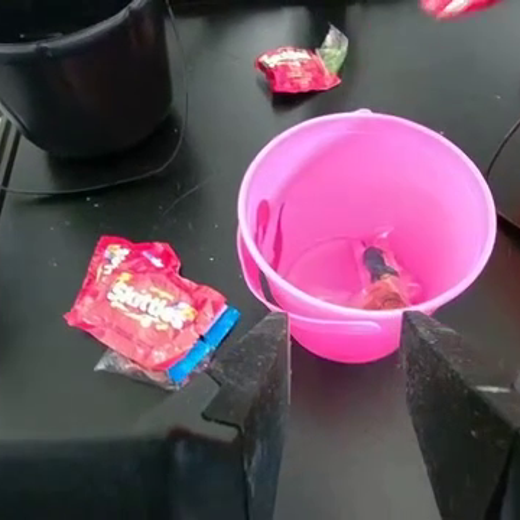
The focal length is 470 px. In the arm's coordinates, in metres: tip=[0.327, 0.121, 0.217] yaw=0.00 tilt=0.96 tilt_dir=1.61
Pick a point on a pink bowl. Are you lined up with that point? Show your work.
Pink bowl: at (363, 230)
Spot straight below the gripper: (335, 484)
Offset right in the image ≈ 0.028 m
Offset up in the image ≈ 0.179 m
Image right, in the arm's axes = (cos(yaw), sin(yaw)) = (cos(0.00), sin(0.00)) = (1.000, 0.000)
Image up, in the arm's axes = (-sin(yaw), cos(yaw)) = (0.000, 1.000)
Move = offset right × image right + offset up × image up = 0.028 × (1.000, 0.000) + 0.179 × (0.000, 1.000) = (0.028, 0.179) m
Goal = tip + move = (0.327, 0.121) + (0.028, 0.179) = (0.355, 0.300) m
Distance to move = √(0.028² + 0.179²) = 0.181 m
Lined up (within 0.02 m)? 0.181 ≥ 0.02, so no
